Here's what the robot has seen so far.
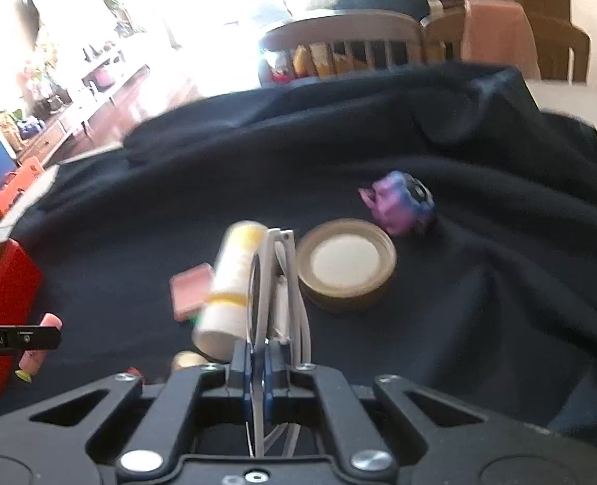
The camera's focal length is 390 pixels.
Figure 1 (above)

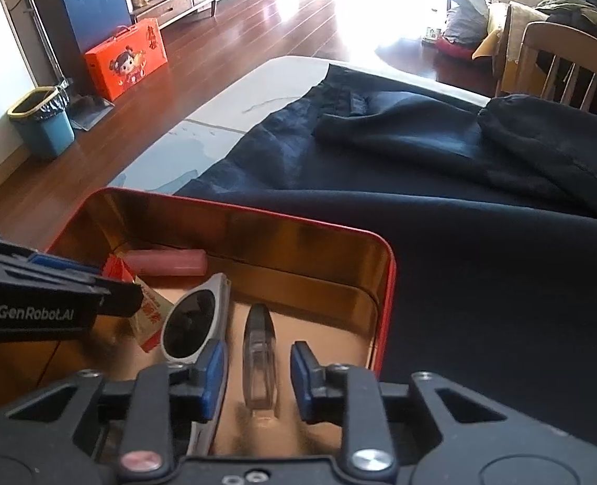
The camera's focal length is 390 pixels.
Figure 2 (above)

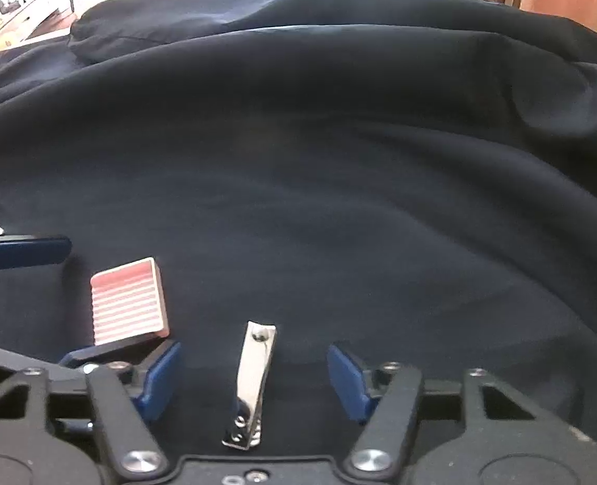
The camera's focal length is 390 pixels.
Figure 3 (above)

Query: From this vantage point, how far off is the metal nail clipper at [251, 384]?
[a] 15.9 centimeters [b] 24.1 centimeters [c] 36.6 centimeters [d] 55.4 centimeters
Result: a
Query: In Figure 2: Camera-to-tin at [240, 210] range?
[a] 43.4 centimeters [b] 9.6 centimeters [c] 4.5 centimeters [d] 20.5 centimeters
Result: d
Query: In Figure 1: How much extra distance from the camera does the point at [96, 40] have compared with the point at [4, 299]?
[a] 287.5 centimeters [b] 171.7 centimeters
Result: a
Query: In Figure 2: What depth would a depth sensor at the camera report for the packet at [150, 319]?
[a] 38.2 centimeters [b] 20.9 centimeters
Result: b
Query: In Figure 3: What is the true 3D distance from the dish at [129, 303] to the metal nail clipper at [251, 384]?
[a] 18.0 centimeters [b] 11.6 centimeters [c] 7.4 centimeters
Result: c
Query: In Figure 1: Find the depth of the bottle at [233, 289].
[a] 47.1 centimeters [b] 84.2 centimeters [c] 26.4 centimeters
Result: c
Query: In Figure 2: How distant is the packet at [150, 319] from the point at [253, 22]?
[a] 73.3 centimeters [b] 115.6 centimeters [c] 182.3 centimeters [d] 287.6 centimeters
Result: d
